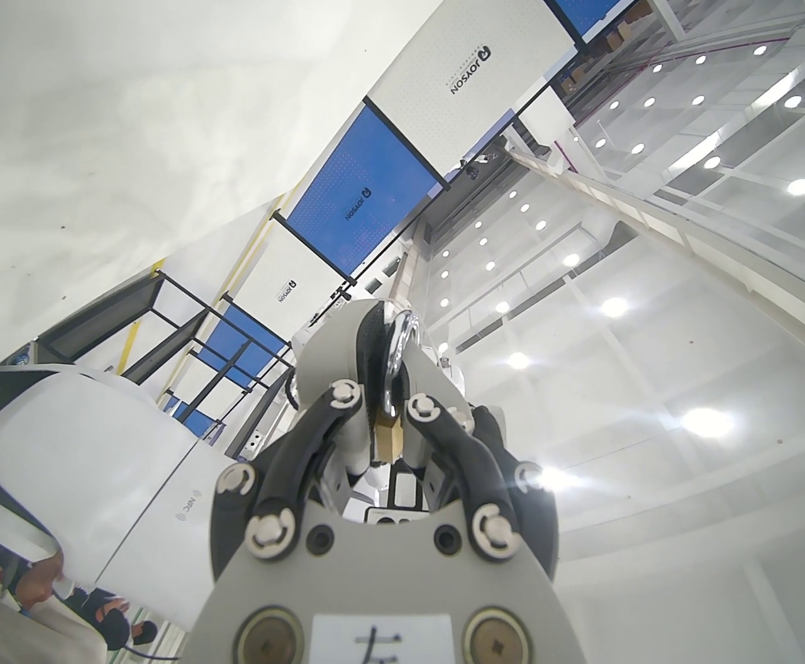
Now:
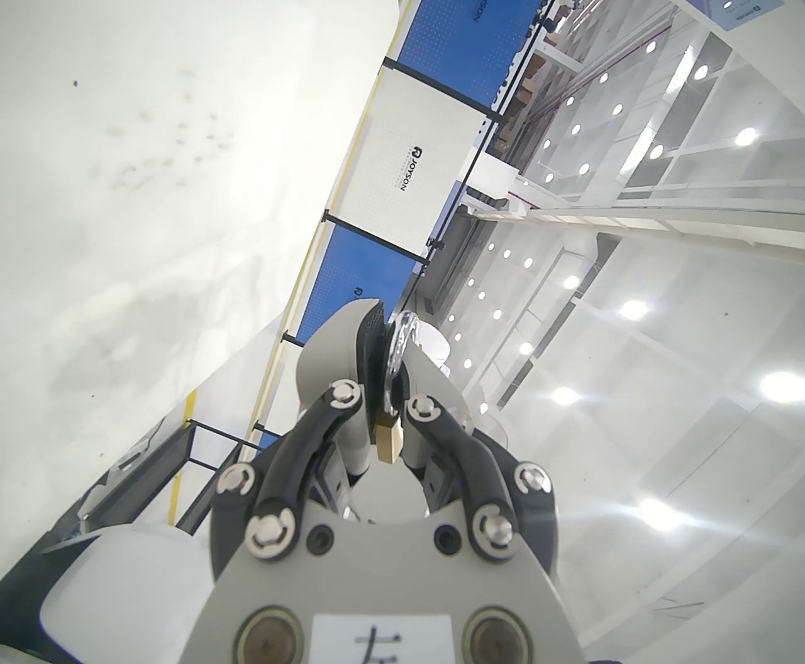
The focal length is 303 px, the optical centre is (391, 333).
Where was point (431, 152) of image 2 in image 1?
[498, 60]
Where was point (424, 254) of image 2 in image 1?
[448, 177]
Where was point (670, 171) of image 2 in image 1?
[715, 188]
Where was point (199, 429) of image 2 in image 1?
[166, 282]
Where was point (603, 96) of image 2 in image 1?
[691, 79]
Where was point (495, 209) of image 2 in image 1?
[534, 155]
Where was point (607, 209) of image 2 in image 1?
[639, 201]
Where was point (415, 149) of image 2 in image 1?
[483, 50]
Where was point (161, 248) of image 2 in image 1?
[192, 52]
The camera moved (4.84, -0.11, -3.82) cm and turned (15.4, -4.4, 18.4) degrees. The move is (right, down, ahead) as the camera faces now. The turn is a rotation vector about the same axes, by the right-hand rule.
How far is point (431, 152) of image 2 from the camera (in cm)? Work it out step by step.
Same point in image 1: (498, 60)
Lens distortion: too large to triangulate
Depth ≈ 280.9 cm
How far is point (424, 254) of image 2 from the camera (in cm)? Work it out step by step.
Same point in image 1: (448, 177)
Lens distortion: small
Without the rotation = (448, 177) rotated by (-15.4, 4.4, -18.4) degrees = (430, 255)
Shift in x = 430 - 424 = 6 px, too small to triangulate
Depth ≈ 324.1 cm
